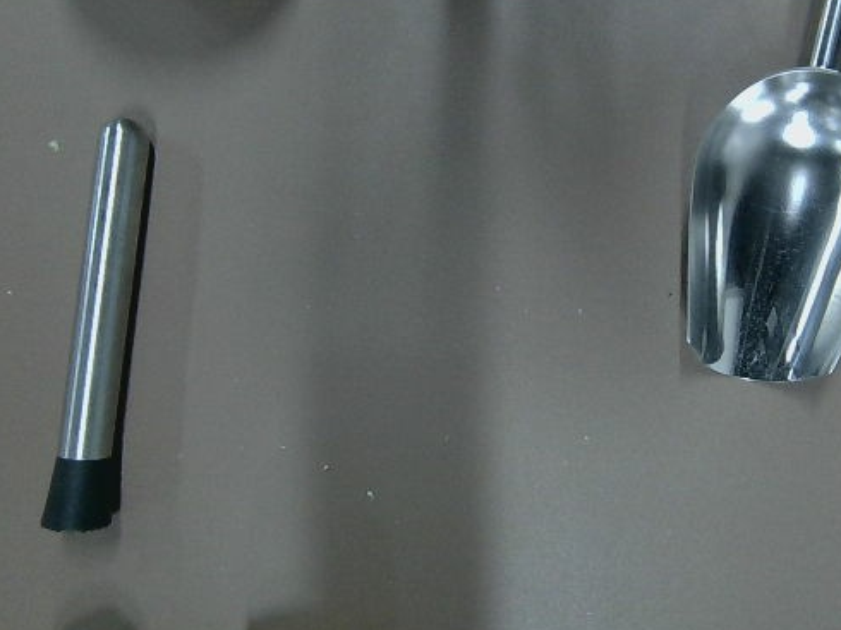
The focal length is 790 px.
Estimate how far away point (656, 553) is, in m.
0.391
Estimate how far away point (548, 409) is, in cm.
39.8
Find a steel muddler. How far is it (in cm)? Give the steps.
Location: (93, 327)
Edge pixels: (78, 531), (139, 127)
Size in the image = sqrt((139 - 78)^2 + (531 - 127)^2) = 409 px
Real size ≈ 20.4 cm
Distance = focal length * real size / size in the image = 790 * 20.4 / 409 = 39.4 cm
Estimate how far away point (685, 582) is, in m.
0.390
